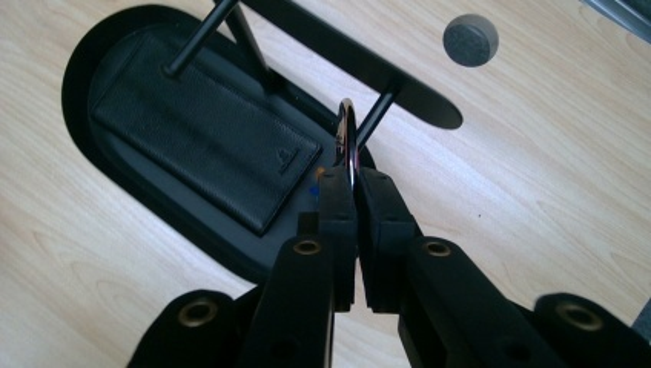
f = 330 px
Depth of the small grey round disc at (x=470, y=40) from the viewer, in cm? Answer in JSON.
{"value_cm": 30.1}
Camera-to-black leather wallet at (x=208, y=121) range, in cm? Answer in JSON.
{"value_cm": 30.3}
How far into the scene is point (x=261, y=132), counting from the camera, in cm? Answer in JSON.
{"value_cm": 30.1}
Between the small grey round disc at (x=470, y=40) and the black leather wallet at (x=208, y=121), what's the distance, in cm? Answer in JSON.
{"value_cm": 25.0}
